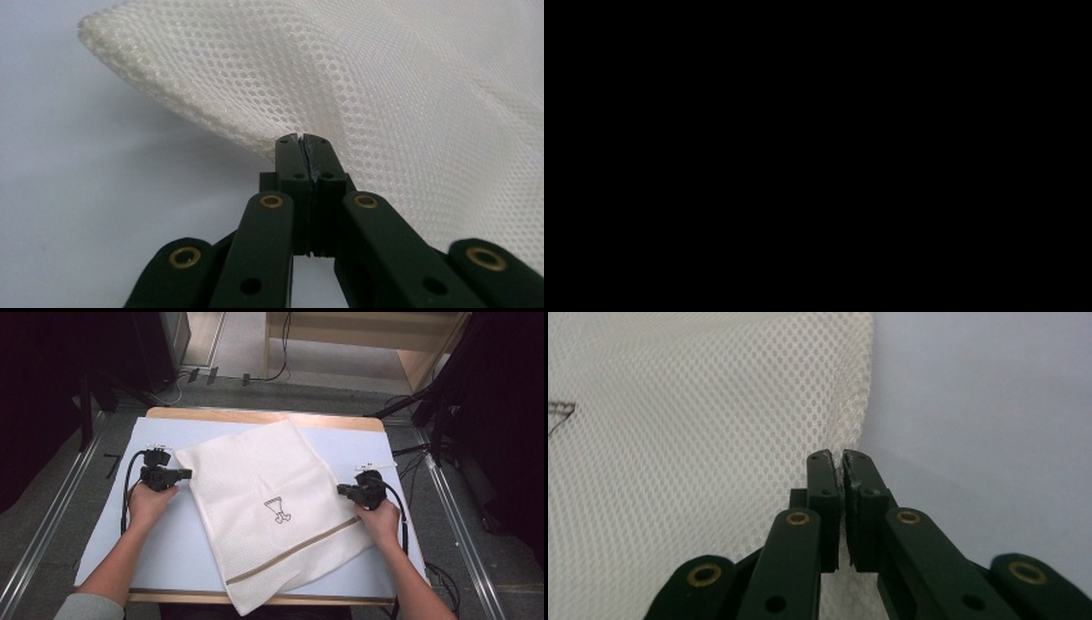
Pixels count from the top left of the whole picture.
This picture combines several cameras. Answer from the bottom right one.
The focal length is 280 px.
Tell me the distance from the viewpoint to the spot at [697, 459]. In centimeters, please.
13.5

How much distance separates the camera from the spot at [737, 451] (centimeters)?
13.0

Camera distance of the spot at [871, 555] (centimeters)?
7.8

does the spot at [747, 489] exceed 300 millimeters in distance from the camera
No

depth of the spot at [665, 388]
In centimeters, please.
15.7

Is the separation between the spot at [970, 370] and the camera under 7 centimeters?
No

